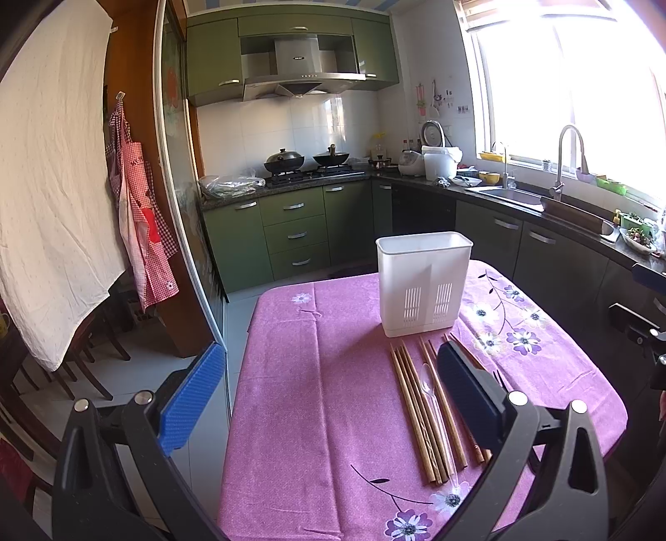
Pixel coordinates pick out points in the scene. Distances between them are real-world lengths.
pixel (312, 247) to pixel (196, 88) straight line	156 cm.
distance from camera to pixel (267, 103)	185 cm.
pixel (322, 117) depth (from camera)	207 cm.
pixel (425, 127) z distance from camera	160 cm.
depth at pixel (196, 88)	131 cm.
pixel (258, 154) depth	202 cm.
